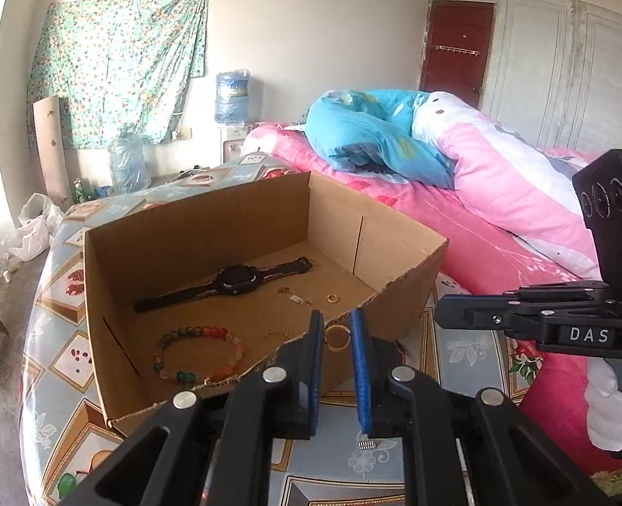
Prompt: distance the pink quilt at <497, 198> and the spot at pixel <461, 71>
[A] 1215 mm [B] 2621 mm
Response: B

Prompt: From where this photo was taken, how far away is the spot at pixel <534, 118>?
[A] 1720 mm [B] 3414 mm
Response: A

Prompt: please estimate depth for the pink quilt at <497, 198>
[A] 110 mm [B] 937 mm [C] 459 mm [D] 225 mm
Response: C

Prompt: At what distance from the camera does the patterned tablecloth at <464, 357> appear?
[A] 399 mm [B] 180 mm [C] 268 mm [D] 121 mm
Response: C

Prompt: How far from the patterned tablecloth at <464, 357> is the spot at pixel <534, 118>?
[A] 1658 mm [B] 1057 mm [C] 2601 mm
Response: C

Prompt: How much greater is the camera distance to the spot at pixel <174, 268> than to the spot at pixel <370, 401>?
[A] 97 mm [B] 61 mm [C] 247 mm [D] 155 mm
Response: C

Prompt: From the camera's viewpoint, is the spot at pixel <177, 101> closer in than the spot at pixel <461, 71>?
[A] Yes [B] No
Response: A

